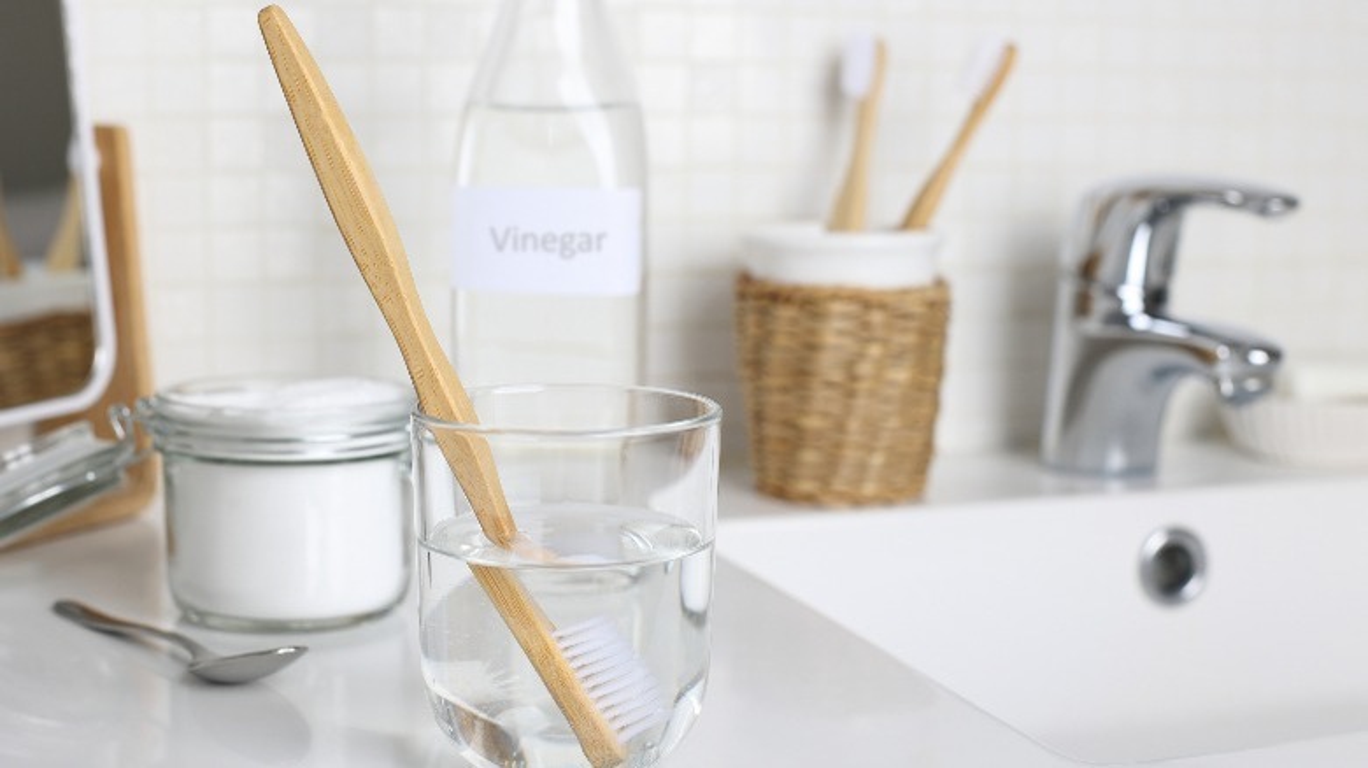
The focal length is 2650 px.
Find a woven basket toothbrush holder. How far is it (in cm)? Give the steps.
Position in the image: (840, 362)
Opposite edges: (837, 235), (844, 505)
Apparent size = sqrt((844 - 837)**2 + (505 - 235)**2) = 270 px
Real size ~ 11.9 cm
Distance from the camera = focal length * real size / apparent size = 2650 * 11.9 / 270 = 116.8 cm
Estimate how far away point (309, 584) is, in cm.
93.3
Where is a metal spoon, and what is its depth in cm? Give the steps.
Position in the image: (197, 651)
Opposite edges: (53, 609), (279, 668)
Apparent size = sqrt((279 - 53)**2 + (668 - 609)**2) = 234 px
Real size ~ 7.8 cm
Distance from the camera = focal length * real size / apparent size = 2650 * 7.8 / 234 = 88.3 cm
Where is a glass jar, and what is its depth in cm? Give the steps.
Position in the image: (285, 498)
Opposite edges: (179, 386), (386, 611)
Apparent size = sqrt((386 - 179)**2 + (611 - 386)**2) = 306 px
Real size ~ 10.8 cm
Distance from the camera = focal length * real size / apparent size = 2650 * 10.8 / 306 = 93.5 cm
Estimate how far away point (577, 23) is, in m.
1.12
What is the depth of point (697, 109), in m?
1.23
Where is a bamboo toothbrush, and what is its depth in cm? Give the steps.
Position in the image: (867, 123)
Opposite edges: (849, 230), (869, 35)
Apparent size = sqrt((869 - 849)**2 + (230 - 35)**2) = 196 px
Real size ~ 9.0 cm
Distance from the camera = focal length * real size / apparent size = 2650 * 9.0 / 196 = 121.7 cm
